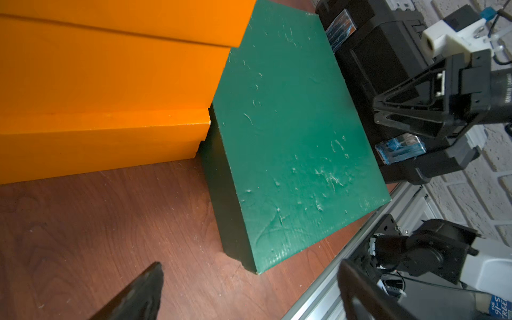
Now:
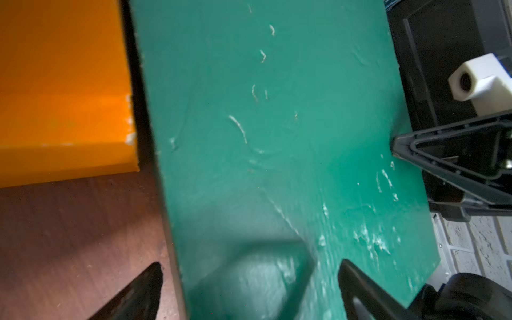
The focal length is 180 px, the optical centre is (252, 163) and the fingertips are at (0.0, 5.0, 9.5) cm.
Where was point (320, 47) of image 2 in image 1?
[290, 77]
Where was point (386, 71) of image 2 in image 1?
[333, 83]
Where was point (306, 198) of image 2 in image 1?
[285, 150]
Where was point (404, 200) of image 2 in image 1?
[354, 158]
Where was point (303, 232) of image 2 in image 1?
[284, 165]
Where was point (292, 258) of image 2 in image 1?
[278, 175]
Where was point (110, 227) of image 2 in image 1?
[181, 188]
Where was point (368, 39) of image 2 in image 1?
[322, 67]
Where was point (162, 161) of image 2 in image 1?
[220, 130]
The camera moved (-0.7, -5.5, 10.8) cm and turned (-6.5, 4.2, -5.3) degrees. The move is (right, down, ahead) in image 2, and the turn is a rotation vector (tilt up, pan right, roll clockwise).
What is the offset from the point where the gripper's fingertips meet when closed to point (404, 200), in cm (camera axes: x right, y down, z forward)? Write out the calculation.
Match in image 1: (354, 158)
Lens distortion: small
With the camera's turn undone = (354, 158) rotated by (6.5, -4.2, 5.3) degrees = (339, 147)
Shift in x = 339 - 404 = -65 px
Pixels from centre = 339 - 252 = 87 px
Depth = (focal length · move right - pixels from centre · move ahead) / shift = (180 · (-0.7) - 87 · 10.8) / (-65) = (-126 - 939.6) / (-65) = -1065.6 / (-65) = 16.4 cm
Right of the camera ≈ 13.9 cm
Down from the camera ≈ 3.2 cm
Offset = (right, down, depth) - fingertips = (13.9, 3.2, 16.4) - (0.0, 5.0, 9.5) = (13.9, -1.8, 6.9) cm
Would closing now pinch that exact spot? no
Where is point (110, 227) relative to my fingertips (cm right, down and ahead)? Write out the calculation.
Match in image 1: (181, 188)
Lens distortion: small
With the camera's turn undone = (181, 188) rotated by (6.5, -4.2, 5.3) degrees = (165, 160)
Shift in y = 160 - 227 = -67 px
Pixels from centre = 160 - 163 = -3 px
Depth = (focal length · move down - pixels from centre · move ahead) / shift = (180 · (-5.5) - (-3) · 10.8) / (-67) = (-990 - (-32.4)) / (-67) = -957.6 / (-67) = 14.3 cm
Right of the camera ≈ -11.4 cm
Down from the camera ≈ 4.8 cm
Offset = (right, down, depth) - fingertips = (-11.4, 4.8, 14.3) - (0.0, 5.0, 9.5) = (-11.4, -0.2, 4.8) cm
Would closing now pinch that exact spot? no
